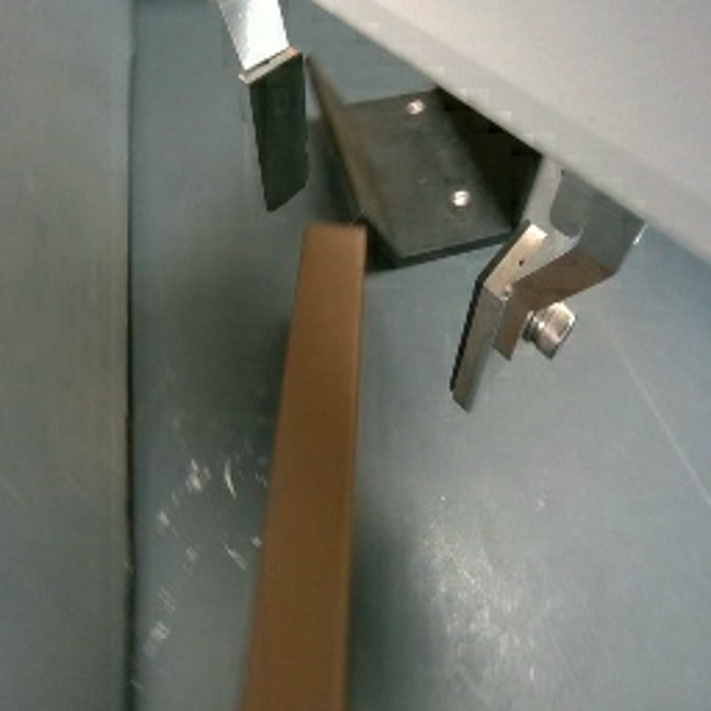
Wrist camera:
Operator: Depth to the spot at (x=209, y=259), please.
Options: 0.250m | 0.523m
Robot: 0.250m
Operator: What depth does the camera see the spot at (x=120, y=245) at?
Options: 0.234m | 0.056m | 0.115m | 0.028m
Robot: 0.234m
Operator: The spot at (x=467, y=481) and the spot at (x=665, y=251): which of them is farther from the lens?
Options: the spot at (x=665, y=251) | the spot at (x=467, y=481)
Robot: the spot at (x=665, y=251)
Operator: From this vantage point, how far off is the spot at (x=306, y=670)?
Options: 0.240m | 0.058m | 0.118m | 0.487m
Robot: 0.118m
Operator: Find the depth of the spot at (x=90, y=412).
Options: 0.775m | 1.609m | 0.180m | 0.374m
Robot: 0.180m
